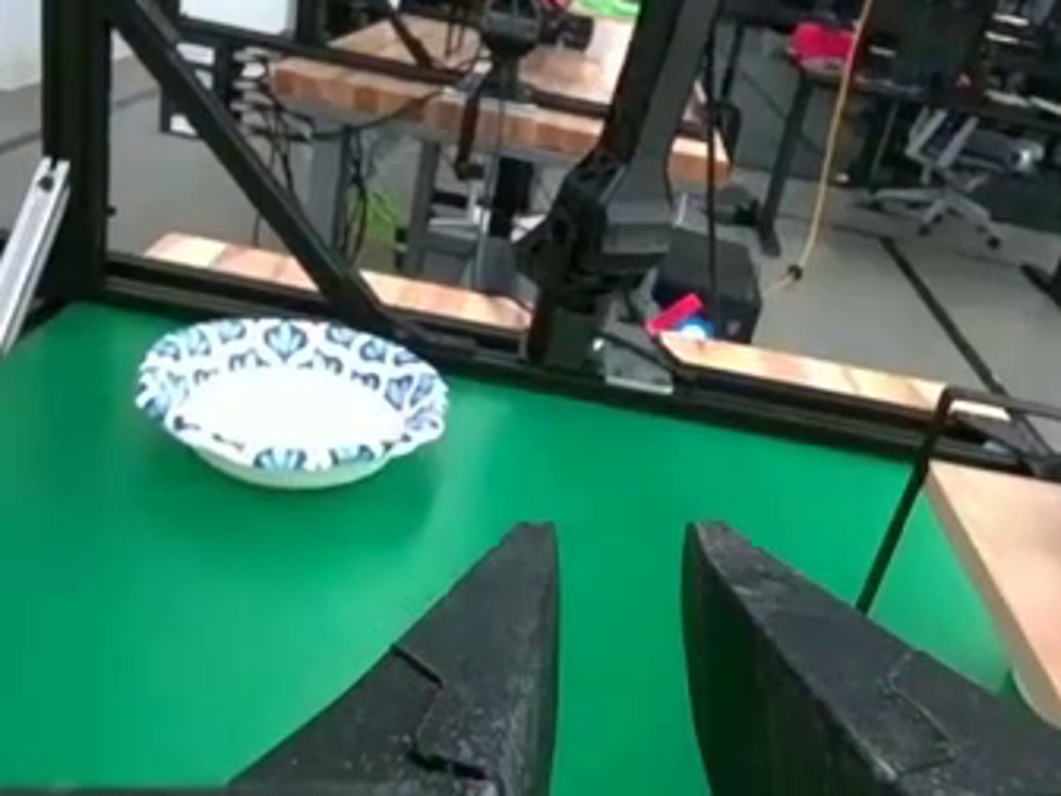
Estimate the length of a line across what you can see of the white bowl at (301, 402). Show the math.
Real span: about 19.6 cm
Opposite edges: (137, 404), (446, 404)
Apparent span = 446 - 137 = 309 px
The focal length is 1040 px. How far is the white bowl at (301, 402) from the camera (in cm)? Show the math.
Distance = focal length * real span / apparent span = 1040 * 19.6 / 309 = 66.0 cm
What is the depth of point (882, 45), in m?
3.387
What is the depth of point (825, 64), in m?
3.351
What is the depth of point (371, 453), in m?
0.625
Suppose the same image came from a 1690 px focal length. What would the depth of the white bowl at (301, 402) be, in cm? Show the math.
Distance = focal length * real span / apparent span = 1690 * 19.6 / 309 = 107.2 cm
